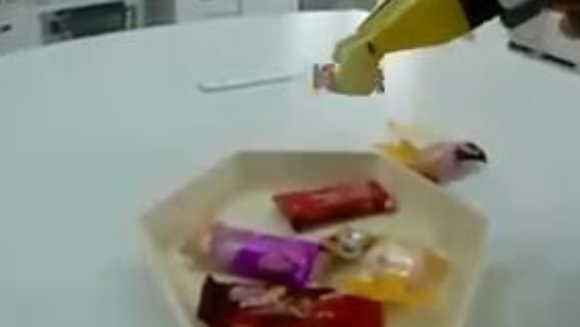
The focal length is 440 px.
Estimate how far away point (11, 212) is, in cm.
29.2
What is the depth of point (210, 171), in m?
0.31
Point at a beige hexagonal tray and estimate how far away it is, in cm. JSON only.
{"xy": [233, 192], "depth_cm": 32.2}
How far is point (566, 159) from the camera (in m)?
0.45
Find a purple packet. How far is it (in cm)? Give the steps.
Pixel: (243, 253)
Opposite edges: (207, 246), (317, 266)
Size in the image = sqrt((317 - 207)^2 + (266 - 246)^2) = 112 px
True size ≈ 6.7 cm
Distance = focal length * true size / size in the image = 440 * 6.7 / 112 = 26.3 cm
